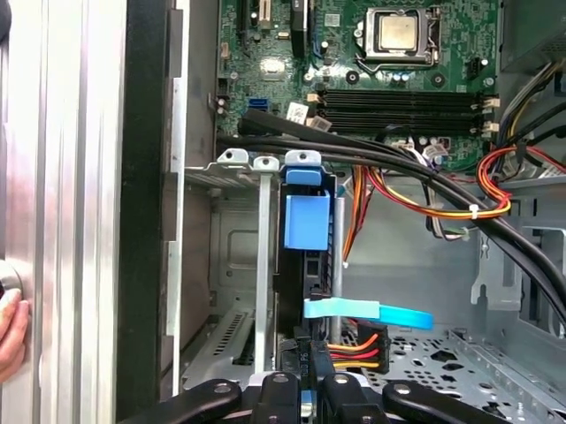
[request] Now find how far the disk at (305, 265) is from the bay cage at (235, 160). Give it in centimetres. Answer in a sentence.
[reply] Taking depth into account, the bay cage at (235, 160) and the disk at (305, 265) are 6.2 cm apart.
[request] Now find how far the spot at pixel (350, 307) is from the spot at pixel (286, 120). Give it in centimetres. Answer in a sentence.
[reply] Taking depth into account, the spot at pixel (286, 120) and the spot at pixel (350, 307) are 13.8 cm apart.
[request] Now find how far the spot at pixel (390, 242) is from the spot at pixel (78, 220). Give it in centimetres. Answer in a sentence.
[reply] Taking depth into account, the spot at pixel (78, 220) and the spot at pixel (390, 242) are 29.9 cm apart.
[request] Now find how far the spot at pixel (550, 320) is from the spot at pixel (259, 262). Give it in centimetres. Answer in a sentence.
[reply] Taking depth into account, the spot at pixel (259, 262) and the spot at pixel (550, 320) are 27.0 cm apart.
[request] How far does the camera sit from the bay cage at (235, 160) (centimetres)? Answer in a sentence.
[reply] The distance from the camera to the bay cage at (235, 160) is 17.0 cm.
